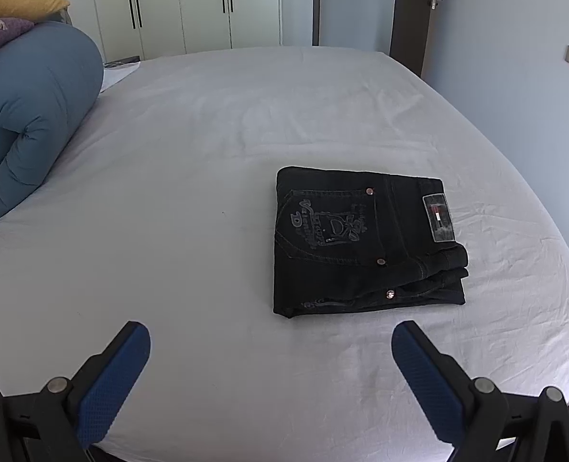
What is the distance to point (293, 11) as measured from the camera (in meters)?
2.066

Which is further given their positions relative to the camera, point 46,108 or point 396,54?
point 396,54

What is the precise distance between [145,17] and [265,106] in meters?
1.913

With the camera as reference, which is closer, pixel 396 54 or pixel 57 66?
pixel 57 66

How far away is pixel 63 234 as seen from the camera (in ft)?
1.411

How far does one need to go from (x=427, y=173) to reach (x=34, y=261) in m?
0.766

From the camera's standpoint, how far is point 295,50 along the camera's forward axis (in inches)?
48.46

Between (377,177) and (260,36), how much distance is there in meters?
2.048

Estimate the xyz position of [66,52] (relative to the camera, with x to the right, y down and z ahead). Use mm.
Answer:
(-618, -526, 565)

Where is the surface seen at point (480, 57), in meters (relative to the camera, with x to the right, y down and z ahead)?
(1.220, -1.062, 1.285)

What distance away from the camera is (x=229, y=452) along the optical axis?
23.0 cm

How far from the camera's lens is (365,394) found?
0.900 ft

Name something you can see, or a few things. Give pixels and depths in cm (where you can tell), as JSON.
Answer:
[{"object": "yellow pillow", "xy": [12, 4]}, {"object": "bed", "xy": [198, 135], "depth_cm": 64.1}, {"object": "black pants", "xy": [366, 241], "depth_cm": 39.0}, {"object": "rolled blue duvet", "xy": [7, 126]}]

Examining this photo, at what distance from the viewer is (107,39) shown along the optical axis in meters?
1.731

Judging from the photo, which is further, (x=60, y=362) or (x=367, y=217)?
(x=367, y=217)

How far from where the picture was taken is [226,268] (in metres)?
0.392

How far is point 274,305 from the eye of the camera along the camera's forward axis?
34.2 centimetres

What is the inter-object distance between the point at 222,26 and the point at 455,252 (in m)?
2.258
